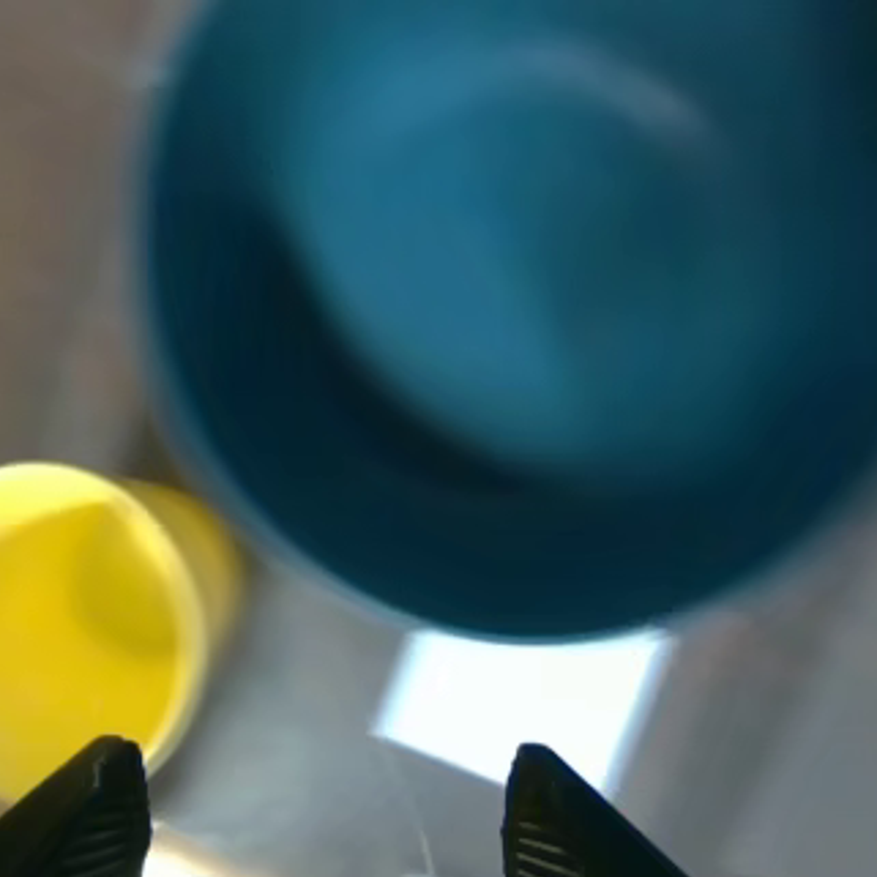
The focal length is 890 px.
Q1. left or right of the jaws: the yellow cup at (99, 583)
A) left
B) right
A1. A

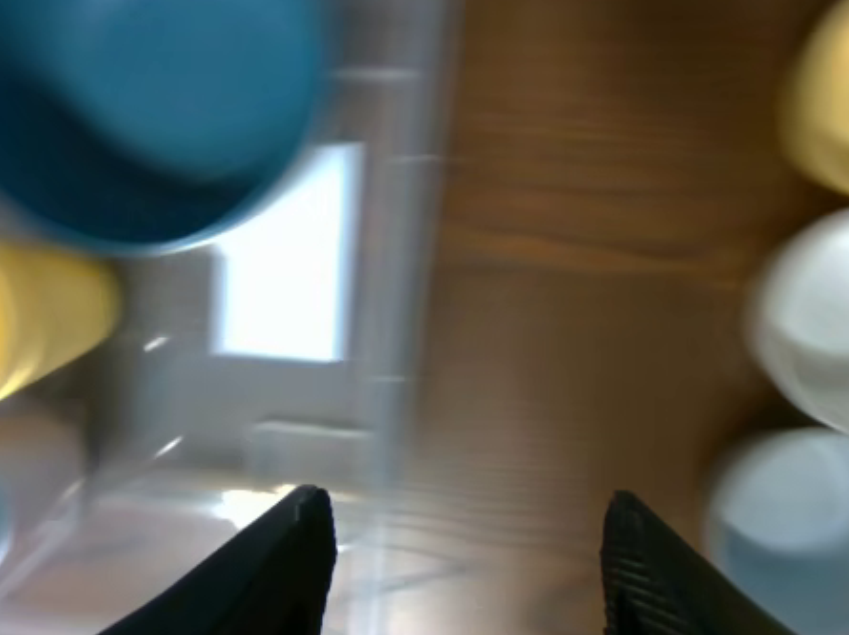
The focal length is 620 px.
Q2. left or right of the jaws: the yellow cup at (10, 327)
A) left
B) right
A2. A

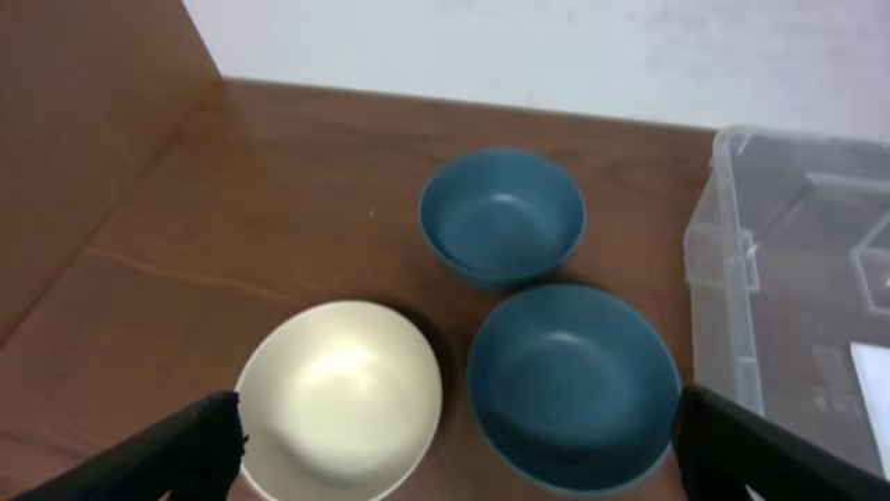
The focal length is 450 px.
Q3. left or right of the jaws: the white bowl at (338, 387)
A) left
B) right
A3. A

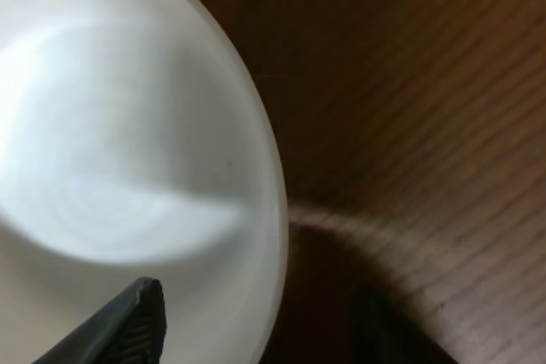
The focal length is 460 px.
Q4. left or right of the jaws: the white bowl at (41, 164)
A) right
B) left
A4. B

